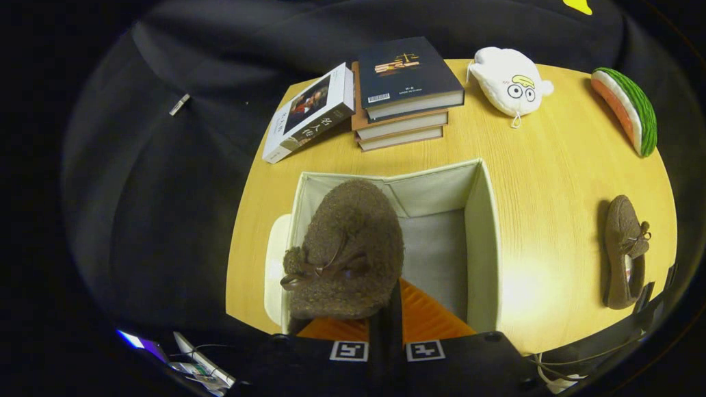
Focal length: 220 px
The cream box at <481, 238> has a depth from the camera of 7.9 in.
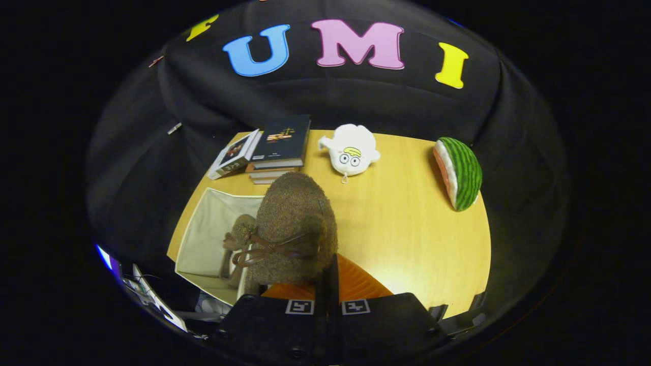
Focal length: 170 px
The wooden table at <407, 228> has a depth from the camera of 16.2 in.
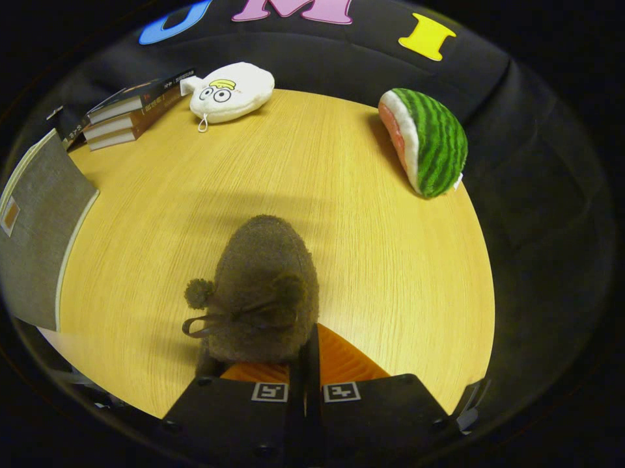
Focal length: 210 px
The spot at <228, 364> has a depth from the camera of 3.7 in.
